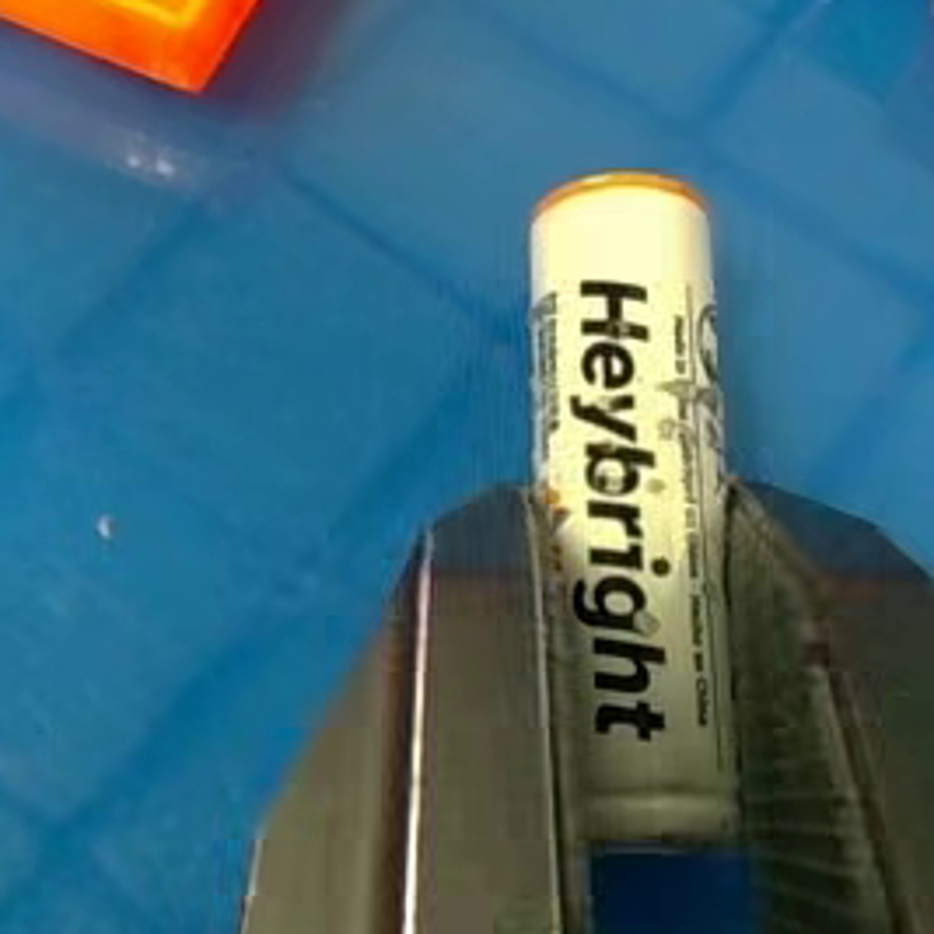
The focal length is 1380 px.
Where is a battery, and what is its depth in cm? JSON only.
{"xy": [627, 404], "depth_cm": 10.0}
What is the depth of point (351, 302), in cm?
12.1
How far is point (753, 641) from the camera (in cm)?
8.8
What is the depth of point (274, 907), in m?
0.064
